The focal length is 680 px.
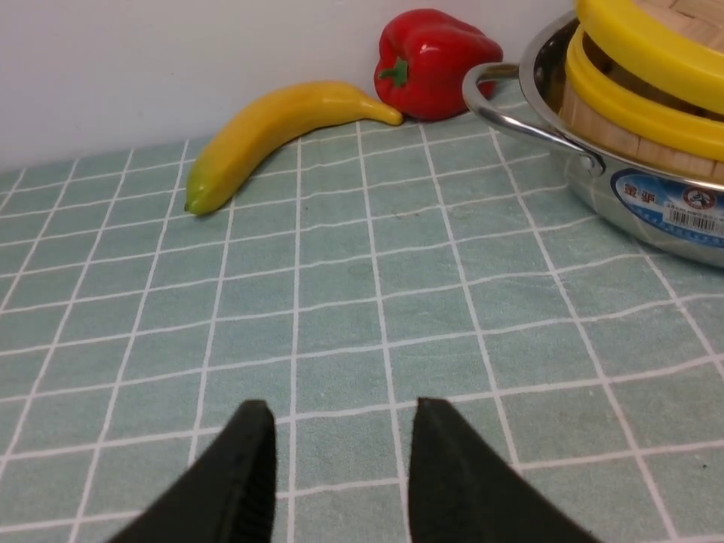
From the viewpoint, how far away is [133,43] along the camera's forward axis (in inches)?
19.84

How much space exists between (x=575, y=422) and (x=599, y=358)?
4.0 centimetres

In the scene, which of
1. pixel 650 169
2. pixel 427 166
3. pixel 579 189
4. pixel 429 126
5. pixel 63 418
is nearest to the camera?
pixel 650 169

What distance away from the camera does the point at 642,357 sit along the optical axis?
1.046ft

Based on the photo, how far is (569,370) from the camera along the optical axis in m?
0.318

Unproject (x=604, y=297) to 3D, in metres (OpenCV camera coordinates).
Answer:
(0.122, 0.013, 0.351)

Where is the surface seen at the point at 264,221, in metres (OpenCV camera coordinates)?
(-0.064, -0.033, 0.446)

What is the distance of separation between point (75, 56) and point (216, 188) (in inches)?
6.55

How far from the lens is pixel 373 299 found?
37.3 cm

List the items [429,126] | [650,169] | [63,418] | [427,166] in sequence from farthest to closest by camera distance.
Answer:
[429,126], [427,166], [63,418], [650,169]

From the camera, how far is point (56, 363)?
364mm

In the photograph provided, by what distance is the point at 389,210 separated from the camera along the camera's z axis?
436 mm

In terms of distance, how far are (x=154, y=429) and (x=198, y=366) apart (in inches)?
1.65

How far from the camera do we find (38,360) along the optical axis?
0.367 metres

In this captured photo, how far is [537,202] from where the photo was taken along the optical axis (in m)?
0.421

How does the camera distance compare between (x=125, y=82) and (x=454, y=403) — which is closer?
(x=454, y=403)

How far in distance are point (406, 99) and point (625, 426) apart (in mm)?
291

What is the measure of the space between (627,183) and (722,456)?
0.123m

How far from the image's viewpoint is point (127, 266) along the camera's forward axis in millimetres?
425

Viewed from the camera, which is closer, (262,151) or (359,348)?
(359,348)

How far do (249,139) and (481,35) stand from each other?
18.2cm

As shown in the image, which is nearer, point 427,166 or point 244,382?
point 244,382

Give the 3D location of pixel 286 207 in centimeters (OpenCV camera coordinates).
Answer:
(-5.0, -4.3, 45.5)
